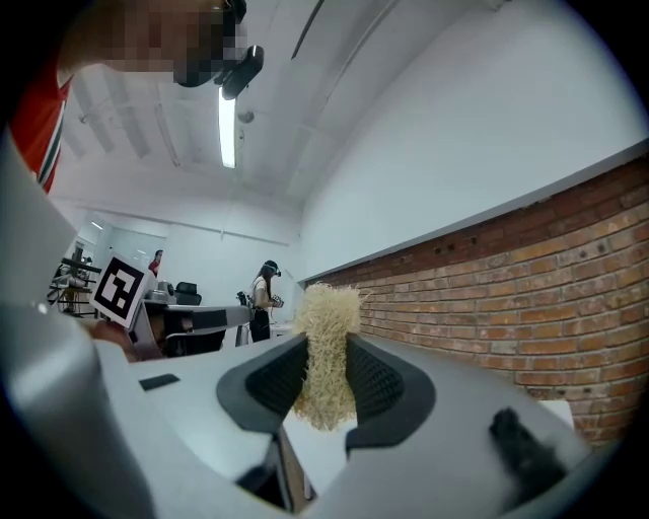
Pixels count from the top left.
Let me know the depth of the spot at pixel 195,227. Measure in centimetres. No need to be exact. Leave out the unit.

222

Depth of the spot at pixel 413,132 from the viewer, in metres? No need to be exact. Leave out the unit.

0.75

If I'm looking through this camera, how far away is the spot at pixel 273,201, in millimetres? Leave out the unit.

2940

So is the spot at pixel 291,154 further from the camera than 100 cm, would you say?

Yep

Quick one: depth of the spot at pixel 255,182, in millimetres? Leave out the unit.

2730

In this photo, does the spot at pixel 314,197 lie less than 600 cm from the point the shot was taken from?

Yep

